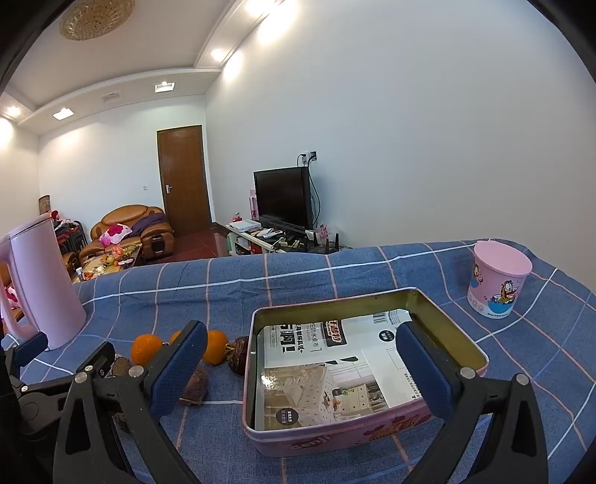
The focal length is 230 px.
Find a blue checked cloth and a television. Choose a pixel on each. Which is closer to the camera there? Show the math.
Blue checked cloth: at (218, 440), depth ≈ 13.4 cm
Television: at (284, 205), depth ≈ 175.2 cm
Compare the depths: 13.4 < 175.2
Closer: blue checked cloth
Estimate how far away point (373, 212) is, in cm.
128.1
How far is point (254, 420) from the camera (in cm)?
14.5
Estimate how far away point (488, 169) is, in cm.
67.3
